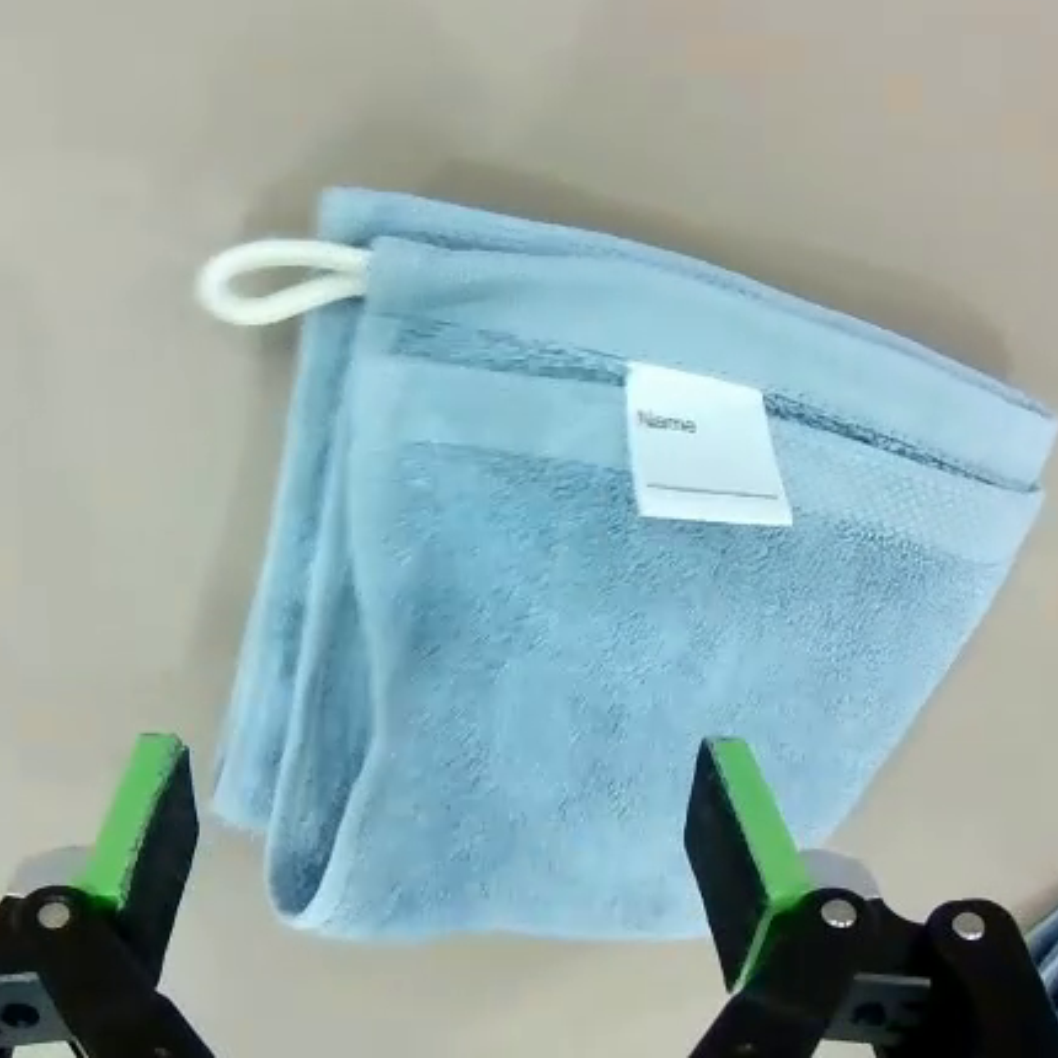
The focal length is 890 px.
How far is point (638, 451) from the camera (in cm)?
17.3
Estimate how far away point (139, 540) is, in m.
0.206
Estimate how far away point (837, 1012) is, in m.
0.077
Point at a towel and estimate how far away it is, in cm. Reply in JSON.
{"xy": [490, 663], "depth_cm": 19.8}
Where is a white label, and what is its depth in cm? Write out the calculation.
Pixel: (704, 466)
Edge pixels: (705, 519), (712, 377)
Size in pixels = √((712 − 705)² + (519 − 377)²) = 142 px
Actual size ≈ 2.9 cm
Depth = focal length × actual size ÷ size in pixels = 890 × 2.9 ÷ 142 = 18.2 cm
